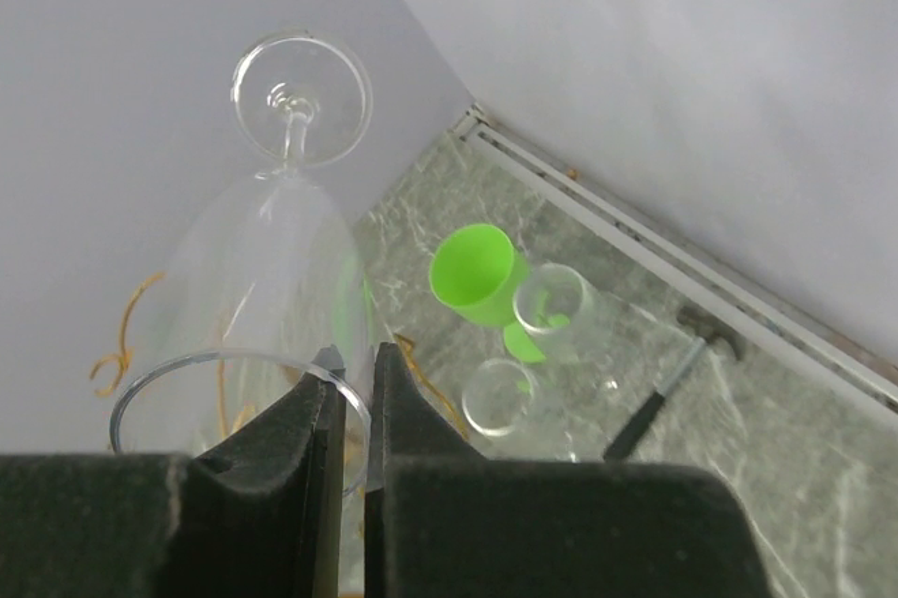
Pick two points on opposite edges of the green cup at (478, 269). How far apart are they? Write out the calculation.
Real size ≈ 9.1 cm
Edges: (466, 319), (490, 224)
Size in the image = √((490 − 466)² + (319 − 224)²) = 98 px
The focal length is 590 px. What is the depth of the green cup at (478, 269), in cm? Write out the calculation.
Depth = focal length × real size ÷ size in the image = 590 × 9.1 ÷ 98 = 54.8 cm
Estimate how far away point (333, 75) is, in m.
0.293
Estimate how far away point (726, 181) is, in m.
0.462
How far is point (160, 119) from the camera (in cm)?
66.4
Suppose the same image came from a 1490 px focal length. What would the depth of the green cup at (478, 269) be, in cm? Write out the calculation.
Depth = focal length × real size ÷ size in the image = 1490 × 9.1 ÷ 98 = 138.4 cm
